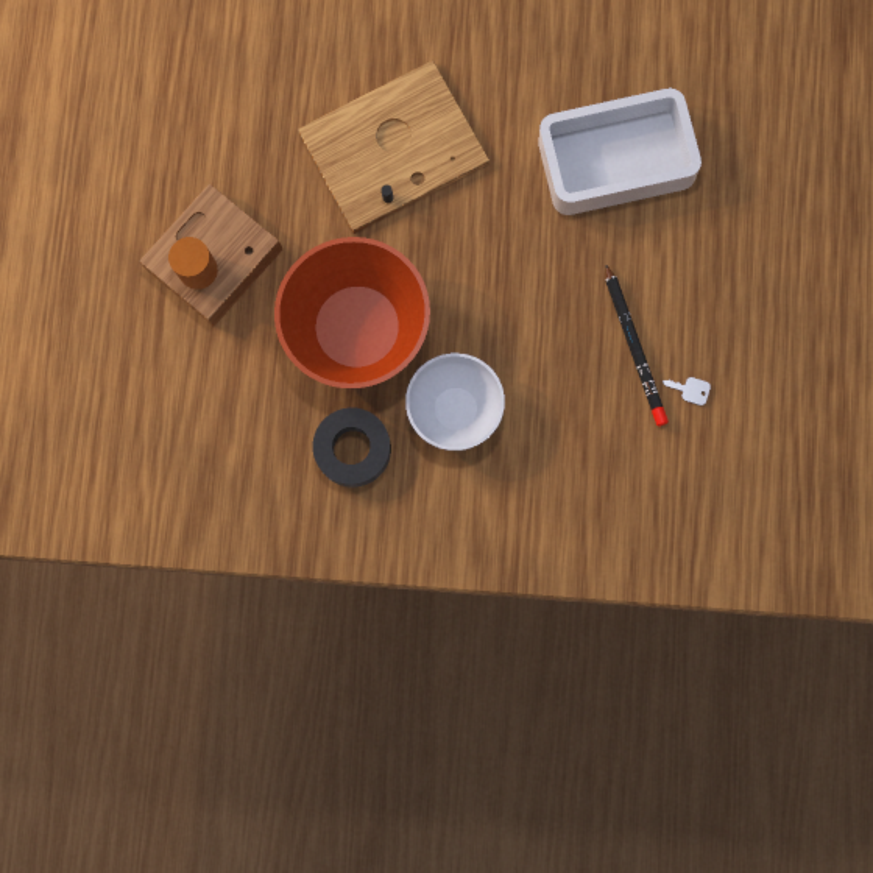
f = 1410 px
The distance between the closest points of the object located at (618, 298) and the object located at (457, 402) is 11.8 cm.
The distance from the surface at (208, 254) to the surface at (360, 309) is 13.9 cm.
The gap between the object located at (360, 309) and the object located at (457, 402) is 1.2 cm.
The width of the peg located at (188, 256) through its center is 3.4 cm.
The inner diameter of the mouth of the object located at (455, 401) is 7.6 cm.
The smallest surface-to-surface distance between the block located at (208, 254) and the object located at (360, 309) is 4.0 cm.
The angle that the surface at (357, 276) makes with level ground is 59 deg.
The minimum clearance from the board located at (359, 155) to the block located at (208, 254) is 6.0 cm.
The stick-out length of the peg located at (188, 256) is 3.9 cm.
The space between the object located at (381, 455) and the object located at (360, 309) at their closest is 2.2 cm.
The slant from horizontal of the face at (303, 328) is 60 deg.
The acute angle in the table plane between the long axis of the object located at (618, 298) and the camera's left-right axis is 72 deg.
